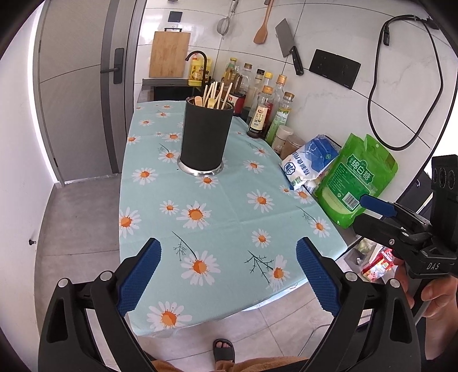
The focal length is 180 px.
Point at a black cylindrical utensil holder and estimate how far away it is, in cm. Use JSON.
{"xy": [205, 127], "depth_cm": 34.0}
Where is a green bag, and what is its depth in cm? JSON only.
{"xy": [365, 167], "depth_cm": 33.2}
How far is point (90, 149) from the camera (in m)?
1.17
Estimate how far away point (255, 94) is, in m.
0.65
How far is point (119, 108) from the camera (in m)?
1.07
